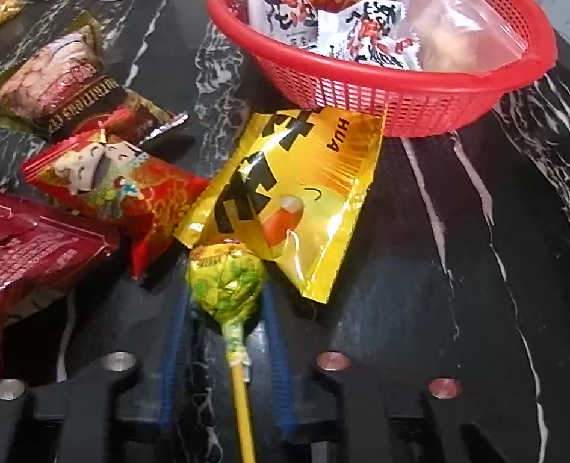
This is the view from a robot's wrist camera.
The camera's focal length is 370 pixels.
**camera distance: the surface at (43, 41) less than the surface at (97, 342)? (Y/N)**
N.

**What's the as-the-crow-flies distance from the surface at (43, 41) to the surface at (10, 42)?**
6.6 cm.

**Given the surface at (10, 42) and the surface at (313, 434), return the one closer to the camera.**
The surface at (313, 434).

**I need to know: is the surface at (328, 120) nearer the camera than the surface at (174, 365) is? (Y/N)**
N.

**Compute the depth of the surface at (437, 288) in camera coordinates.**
13.3 cm.

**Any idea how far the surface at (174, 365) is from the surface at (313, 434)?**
3.6 cm.

